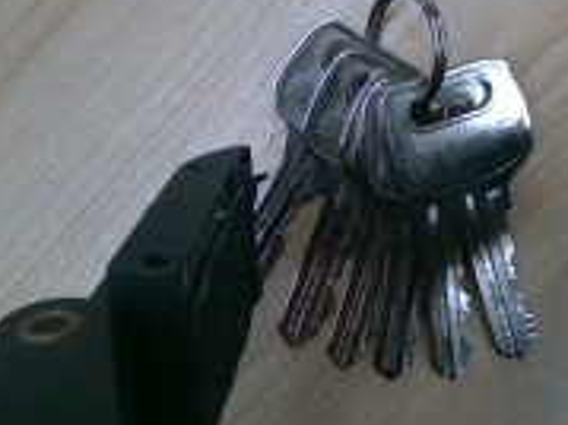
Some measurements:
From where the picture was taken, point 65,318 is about 71mm away.
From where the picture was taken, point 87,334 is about 69mm away.
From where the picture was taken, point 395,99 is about 116mm away.
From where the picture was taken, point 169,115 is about 126mm away.
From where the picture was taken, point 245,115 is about 124mm away.
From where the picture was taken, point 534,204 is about 117mm away.
